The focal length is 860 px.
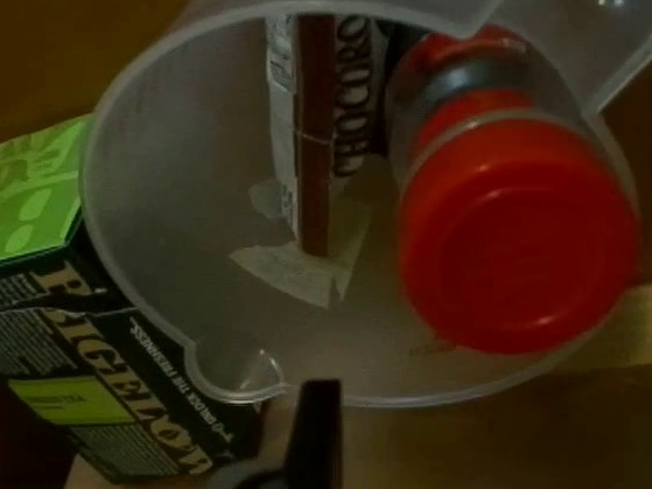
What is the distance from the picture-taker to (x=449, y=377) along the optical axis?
9.86 inches

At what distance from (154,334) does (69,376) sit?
0.144ft

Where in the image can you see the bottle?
(516, 219)

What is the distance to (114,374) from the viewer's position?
1.008ft

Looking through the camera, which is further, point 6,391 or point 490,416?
point 6,391

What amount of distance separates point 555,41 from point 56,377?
0.718 ft

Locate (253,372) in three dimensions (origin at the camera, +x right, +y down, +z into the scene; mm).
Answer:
(-22, 39, 261)

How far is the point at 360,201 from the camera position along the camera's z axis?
303mm

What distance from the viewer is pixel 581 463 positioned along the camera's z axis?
1.015 ft

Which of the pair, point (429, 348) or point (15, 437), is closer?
point (429, 348)

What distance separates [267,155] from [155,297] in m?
0.057

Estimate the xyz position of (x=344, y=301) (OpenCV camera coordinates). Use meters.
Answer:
(0.006, 0.019, 0.281)

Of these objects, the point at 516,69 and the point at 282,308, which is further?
the point at 282,308

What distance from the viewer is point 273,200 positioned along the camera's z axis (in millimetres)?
282

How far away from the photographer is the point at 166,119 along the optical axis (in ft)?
0.793

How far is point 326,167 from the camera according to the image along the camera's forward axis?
26.5 centimetres

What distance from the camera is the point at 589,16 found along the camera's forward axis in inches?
7.26

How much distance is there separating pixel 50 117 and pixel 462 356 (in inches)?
7.73
